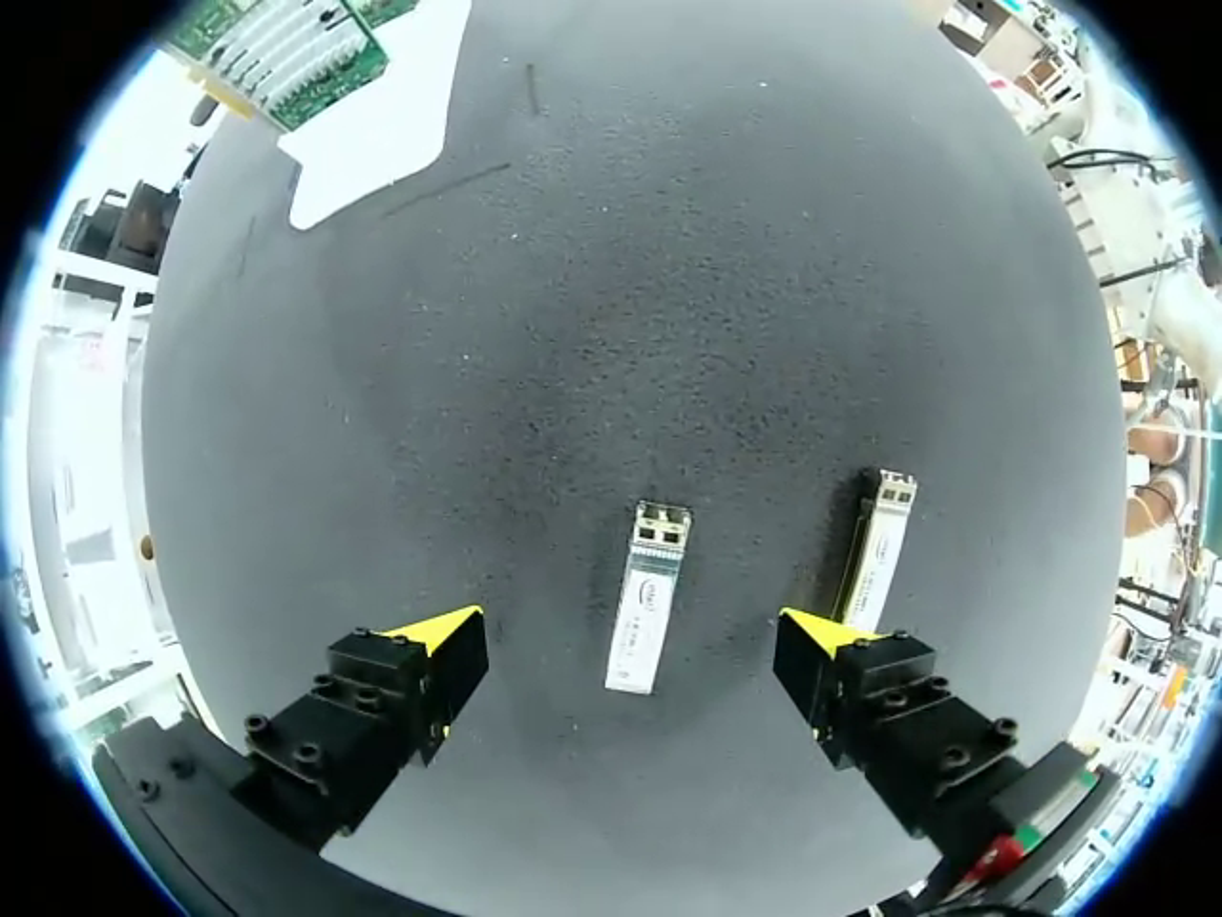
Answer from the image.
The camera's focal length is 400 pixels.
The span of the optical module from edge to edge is 1.4 cm.
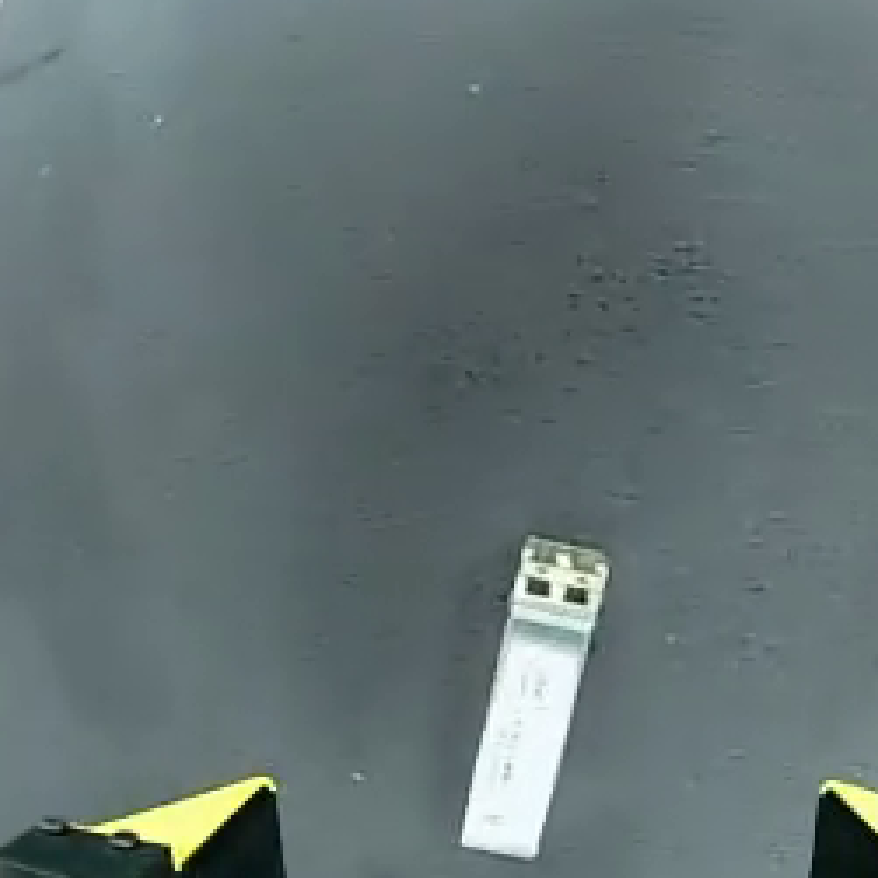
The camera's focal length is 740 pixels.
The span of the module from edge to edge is 1.4 cm.
